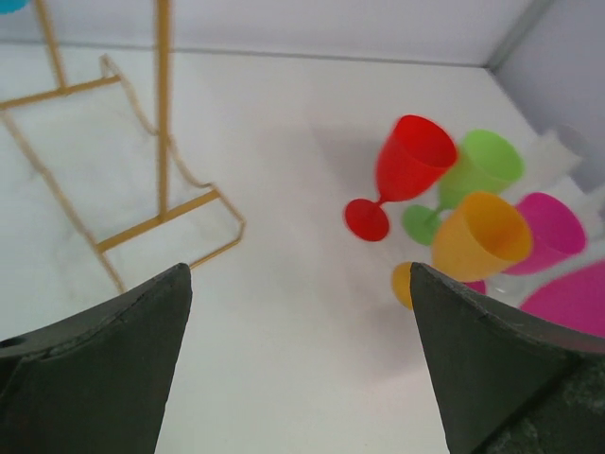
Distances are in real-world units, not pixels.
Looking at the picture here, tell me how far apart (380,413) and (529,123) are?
0.801 m

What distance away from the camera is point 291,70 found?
70.1cm

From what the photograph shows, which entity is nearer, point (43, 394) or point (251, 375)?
point (43, 394)

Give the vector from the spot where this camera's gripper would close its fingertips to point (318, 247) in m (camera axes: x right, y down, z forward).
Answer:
(0.020, 0.008, 0.354)

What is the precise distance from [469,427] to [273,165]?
493mm

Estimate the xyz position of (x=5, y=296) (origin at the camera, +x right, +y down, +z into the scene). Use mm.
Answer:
(-307, 70, 373)

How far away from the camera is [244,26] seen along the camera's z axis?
26.34 inches

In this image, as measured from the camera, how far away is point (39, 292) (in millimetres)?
383

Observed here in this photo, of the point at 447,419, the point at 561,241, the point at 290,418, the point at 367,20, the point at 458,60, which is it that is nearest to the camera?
the point at 447,419

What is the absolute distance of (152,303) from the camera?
11.0cm

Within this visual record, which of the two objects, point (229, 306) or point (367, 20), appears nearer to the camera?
point (229, 306)

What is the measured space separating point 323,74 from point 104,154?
1.420ft

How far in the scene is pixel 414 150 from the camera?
1.528 feet

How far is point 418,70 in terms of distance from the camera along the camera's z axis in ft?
2.702

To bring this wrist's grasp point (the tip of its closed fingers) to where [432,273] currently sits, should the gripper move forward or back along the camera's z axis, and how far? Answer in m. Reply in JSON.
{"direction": "back", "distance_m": 0.021}

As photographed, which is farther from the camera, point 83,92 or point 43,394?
point 83,92

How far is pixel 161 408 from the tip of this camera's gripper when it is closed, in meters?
0.067

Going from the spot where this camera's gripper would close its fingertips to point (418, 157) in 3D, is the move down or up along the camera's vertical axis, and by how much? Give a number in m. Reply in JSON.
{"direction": "up", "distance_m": 0.108}

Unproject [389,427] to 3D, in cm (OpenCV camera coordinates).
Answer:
(9.3, 22.0, 40.2)

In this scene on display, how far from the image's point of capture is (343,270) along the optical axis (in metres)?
0.493

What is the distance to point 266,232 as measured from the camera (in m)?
0.494

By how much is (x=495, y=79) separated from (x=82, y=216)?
97.9cm

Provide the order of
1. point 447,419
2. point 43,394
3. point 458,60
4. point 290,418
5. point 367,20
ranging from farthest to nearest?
point 458,60, point 367,20, point 290,418, point 447,419, point 43,394

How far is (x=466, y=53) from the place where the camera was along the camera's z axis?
893 mm

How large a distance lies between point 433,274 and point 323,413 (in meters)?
0.324

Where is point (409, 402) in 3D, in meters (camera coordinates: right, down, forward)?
(0.121, 0.202, 0.423)

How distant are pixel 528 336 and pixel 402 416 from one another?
39.1 cm
